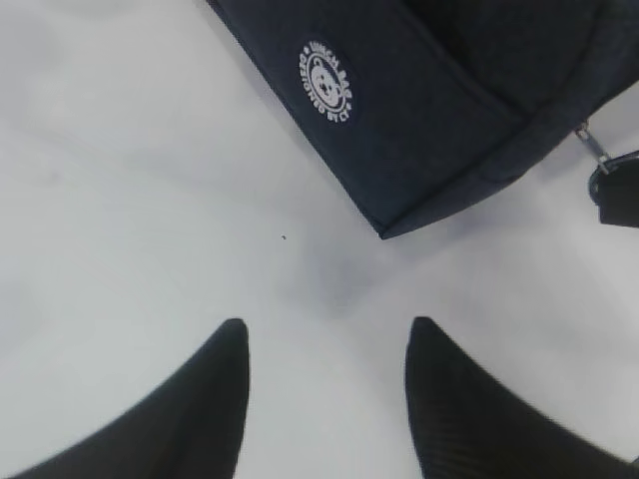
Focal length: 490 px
Question: How much up-down offset separates the round white printed emblem from the TCP's approach line in the tool frame? In centimetres, please. Use signs: + is down.
Answer: -5.5

